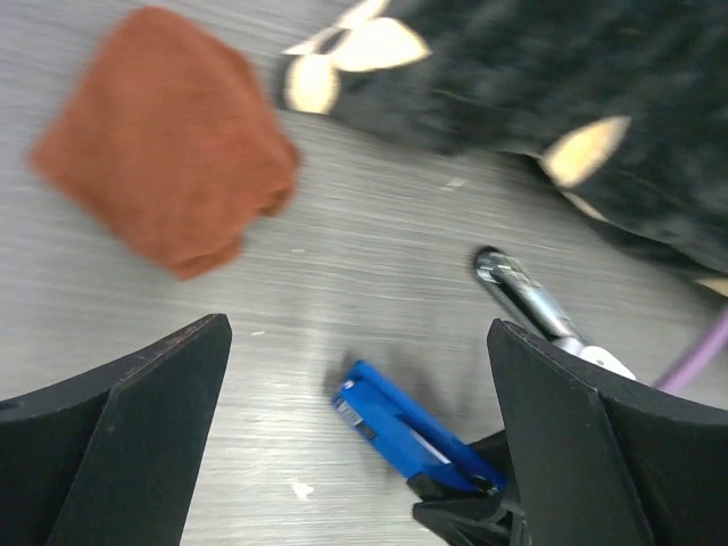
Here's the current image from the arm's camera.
[request] How far does the camera sit from the point at (175, 263)?
[reply] I'd say 29.5 centimetres.
[request] which of the point at (430, 196) and the point at (546, 365) does the camera see from farther away
[reply] The point at (430, 196).
[request] Straight-line distance, the point at (171, 60) to the point at (546, 365)?
[reply] 28.2 centimetres or so.
[request] Is the point at (171, 60) further away from the camera than the point at (375, 138)?
[reply] no
[request] How far is the point at (379, 325) from where the picture was taken?
[reply] I'd estimate 38.0 centimetres.
[request] Guess how far the point at (671, 226) is from the lens.
[reply] The depth is 35.6 centimetres.
[request] Compute the norm of the vector from the point at (430, 196) to the point at (671, 226).
[reply] I'd say 19.7 centimetres.
